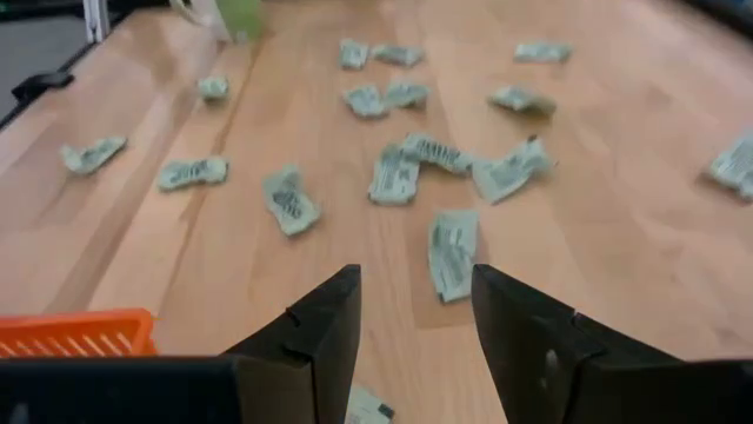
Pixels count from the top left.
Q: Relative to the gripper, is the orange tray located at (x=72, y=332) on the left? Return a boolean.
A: True
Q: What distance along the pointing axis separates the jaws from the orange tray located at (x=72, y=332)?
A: ~0.028m
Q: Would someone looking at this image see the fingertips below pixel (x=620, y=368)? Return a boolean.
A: False
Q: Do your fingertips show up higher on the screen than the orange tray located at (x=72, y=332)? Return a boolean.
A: True
